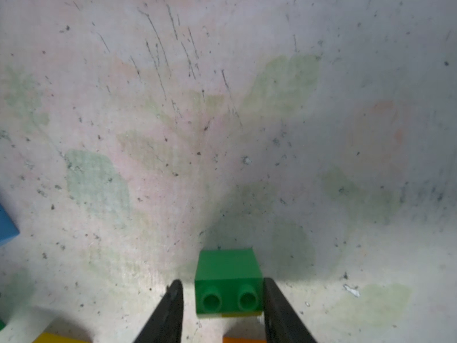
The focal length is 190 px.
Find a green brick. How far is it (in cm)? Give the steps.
Position in the image: (228, 278)
Opposite edges: (195, 284), (262, 281)
Span in pixels = sqrt((262 - 195)^2 + (284 - 281)^2) = 67 px
Actual span: about 3.0 cm
Depth = focal length * actual span / span in pixels = 190 * 3.0 / 67 = 8.5 cm
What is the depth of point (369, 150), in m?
0.113
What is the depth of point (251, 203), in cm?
11.6
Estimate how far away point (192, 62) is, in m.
0.110
